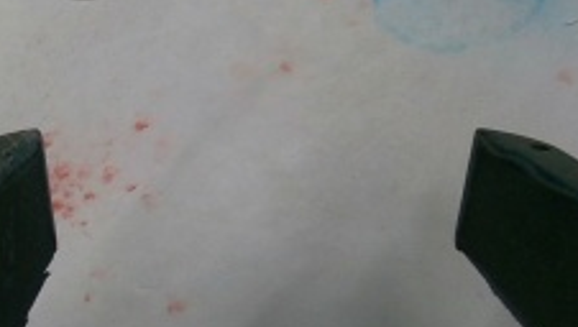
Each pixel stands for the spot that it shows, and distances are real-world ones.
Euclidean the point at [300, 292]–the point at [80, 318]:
5.7 cm
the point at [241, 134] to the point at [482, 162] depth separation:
5.5 cm
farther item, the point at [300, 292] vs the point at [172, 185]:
the point at [172, 185]
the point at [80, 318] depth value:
13.4 cm
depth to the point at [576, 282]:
8.2 cm
